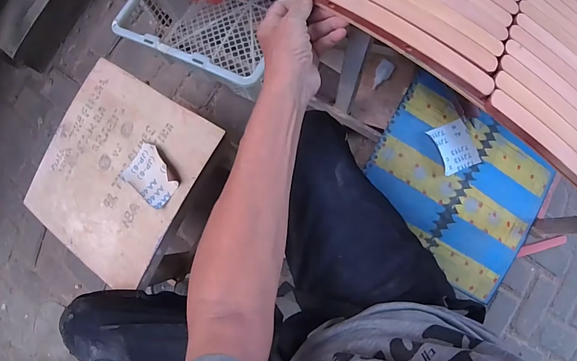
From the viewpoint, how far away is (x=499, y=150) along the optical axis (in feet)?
2.269

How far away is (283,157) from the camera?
359mm

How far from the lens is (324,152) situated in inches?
17.56

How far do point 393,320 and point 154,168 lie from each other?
44.2 cm

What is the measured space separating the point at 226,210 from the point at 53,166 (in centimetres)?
49.1

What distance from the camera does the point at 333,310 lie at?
18.38 inches

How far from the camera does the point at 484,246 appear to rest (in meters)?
0.690

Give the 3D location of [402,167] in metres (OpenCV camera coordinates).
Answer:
(0.228, -0.027, 0.716)

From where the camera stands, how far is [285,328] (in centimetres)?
48.1

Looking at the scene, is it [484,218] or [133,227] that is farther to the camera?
[484,218]

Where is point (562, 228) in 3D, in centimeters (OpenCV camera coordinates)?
(56.0, 9.4, 60.0)

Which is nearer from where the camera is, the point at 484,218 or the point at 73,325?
the point at 73,325

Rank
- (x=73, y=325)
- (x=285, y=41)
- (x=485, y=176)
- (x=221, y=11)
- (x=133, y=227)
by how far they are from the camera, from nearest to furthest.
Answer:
(x=285, y=41)
(x=73, y=325)
(x=133, y=227)
(x=485, y=176)
(x=221, y=11)

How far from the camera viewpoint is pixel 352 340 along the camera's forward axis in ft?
1.213

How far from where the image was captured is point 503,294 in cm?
85.3

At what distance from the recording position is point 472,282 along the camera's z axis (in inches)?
27.22

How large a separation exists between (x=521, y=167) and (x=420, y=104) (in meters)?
0.266

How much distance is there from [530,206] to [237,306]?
0.677 meters

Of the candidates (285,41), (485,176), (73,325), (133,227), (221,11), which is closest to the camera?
(285,41)

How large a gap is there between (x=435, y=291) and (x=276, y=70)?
1.153 ft

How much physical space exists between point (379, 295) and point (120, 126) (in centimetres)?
51.6

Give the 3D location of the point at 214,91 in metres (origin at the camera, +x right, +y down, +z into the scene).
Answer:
(-0.204, -0.242, 0.973)

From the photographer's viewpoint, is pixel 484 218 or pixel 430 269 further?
pixel 484 218
